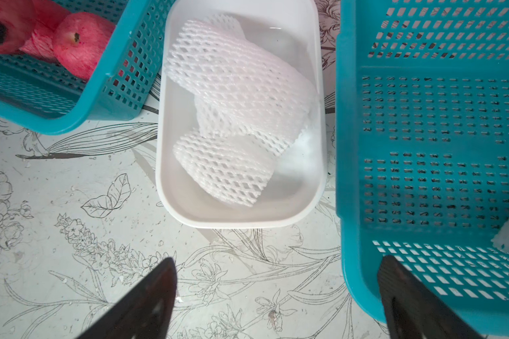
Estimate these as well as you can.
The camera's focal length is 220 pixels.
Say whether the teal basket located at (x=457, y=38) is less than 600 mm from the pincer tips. Yep.
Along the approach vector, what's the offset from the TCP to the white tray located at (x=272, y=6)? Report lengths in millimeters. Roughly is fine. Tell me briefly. Approx. 245 mm.
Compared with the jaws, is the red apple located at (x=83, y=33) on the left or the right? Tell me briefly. Confirmed: left.
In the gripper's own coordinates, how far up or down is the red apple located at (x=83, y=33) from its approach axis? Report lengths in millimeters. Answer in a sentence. The gripper should go 81 mm up.
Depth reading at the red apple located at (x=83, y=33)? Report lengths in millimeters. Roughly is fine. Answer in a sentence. It's 234 mm away.
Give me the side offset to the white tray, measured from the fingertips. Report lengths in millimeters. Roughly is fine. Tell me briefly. About 8 mm left.
